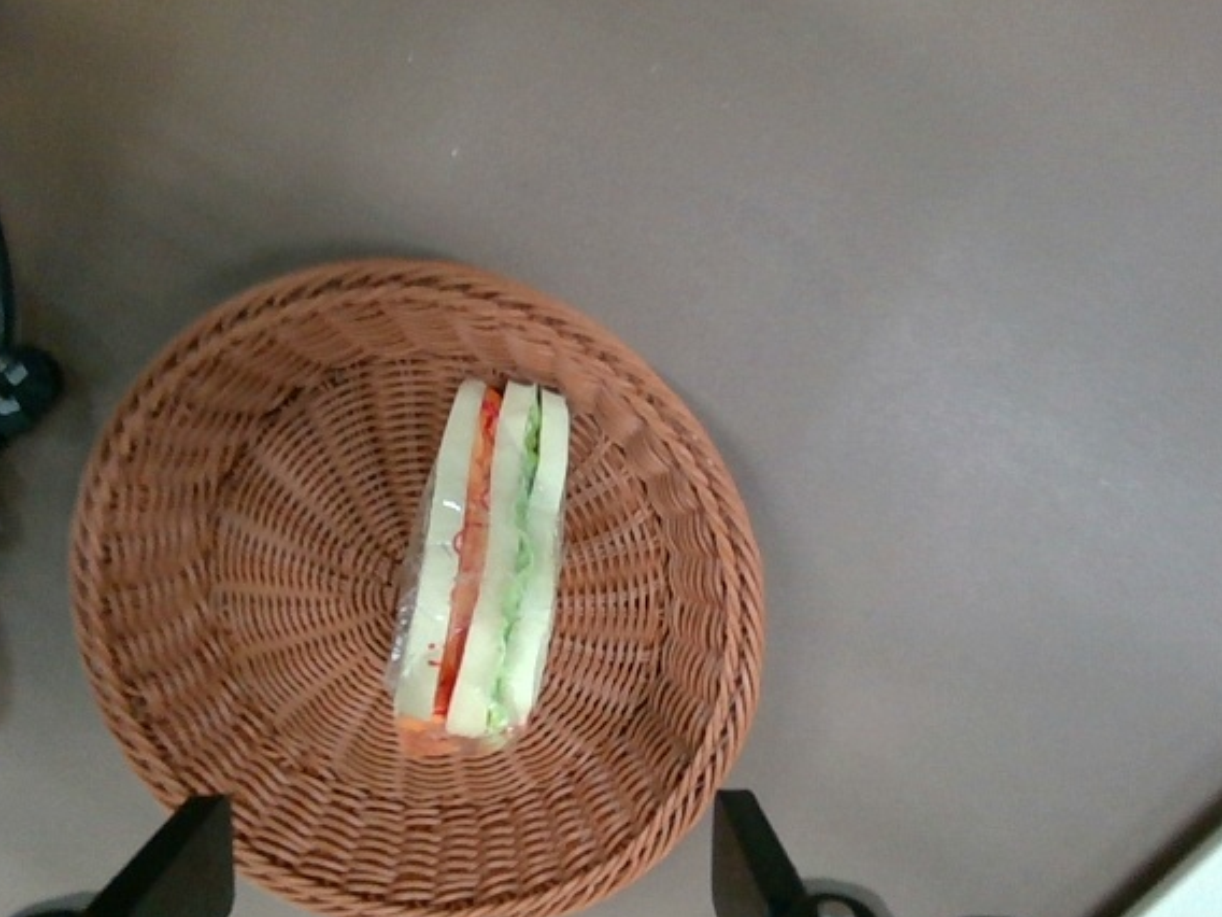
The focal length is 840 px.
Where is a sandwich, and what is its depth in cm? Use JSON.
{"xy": [482, 571], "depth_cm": 29.3}
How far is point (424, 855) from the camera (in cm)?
38.2
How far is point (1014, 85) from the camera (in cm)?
33.2
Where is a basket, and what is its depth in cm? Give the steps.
Position in the image: (220, 487)
Edges: (158, 358), (682, 837)
Size in the image = sqrt((682 - 158)^2 + (837 - 358)^2) = 710 px
Real size ≈ 28.9 cm
Depth = focal length * real size / size in the image = 840 * 28.9 / 710 = 34.2 cm
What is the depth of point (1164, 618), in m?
0.366
